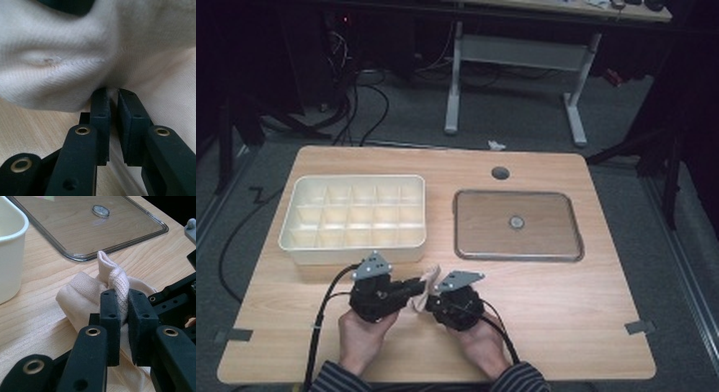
Depth estimate for the sock at <116, 279>, please. In meters, please. Number only.
Answer: 0.114
Depth estimate for pixel <138, 272>, please. In meters, please. Number only.
Answer: 0.272
Depth estimate for pixel <158, 363>, please. In meters, please. Number only.
Answer: 0.071
Depth estimate for pixel <136, 326>, please. In meters, please. Number only.
Answer: 0.080
Depth estimate for pixel <193, 224>, please. In meters, please. Number only.
Answer: 0.105
